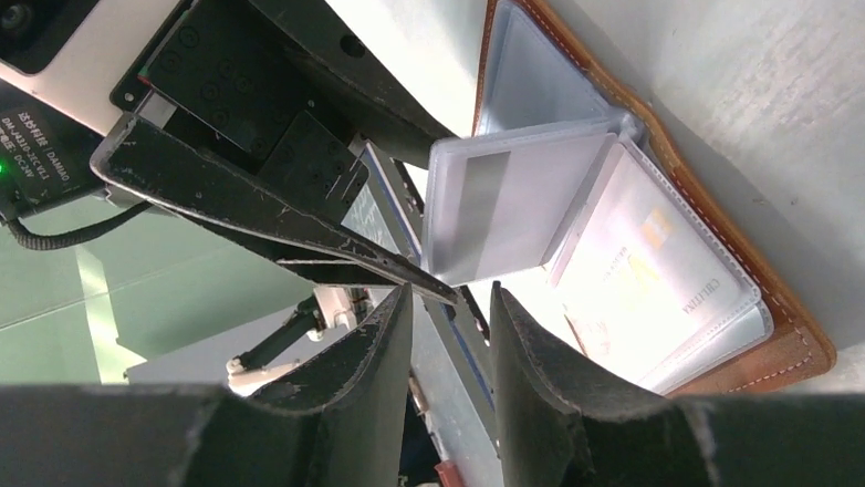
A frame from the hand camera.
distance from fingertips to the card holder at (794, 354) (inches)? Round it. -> 4 inches
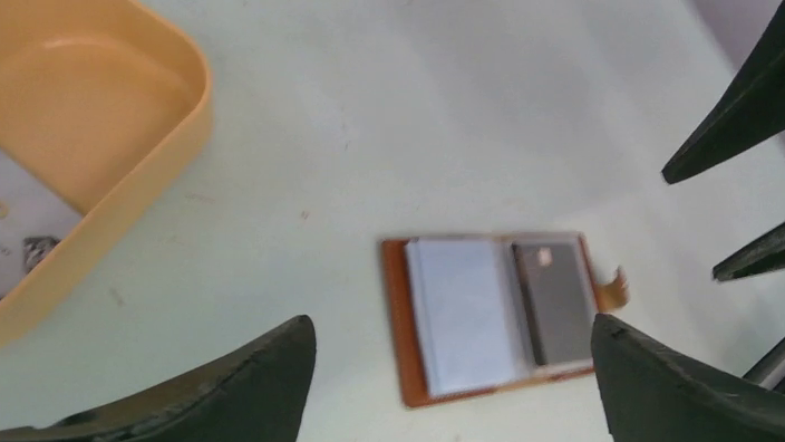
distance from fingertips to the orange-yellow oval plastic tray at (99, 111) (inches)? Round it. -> 10 inches
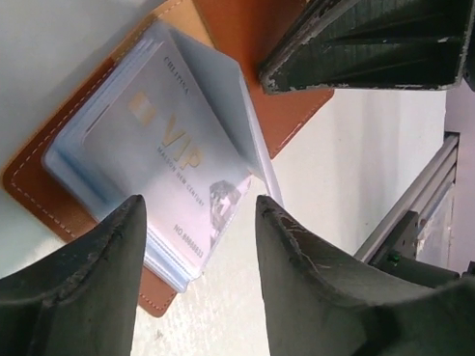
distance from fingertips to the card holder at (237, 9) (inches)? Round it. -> 4 inches
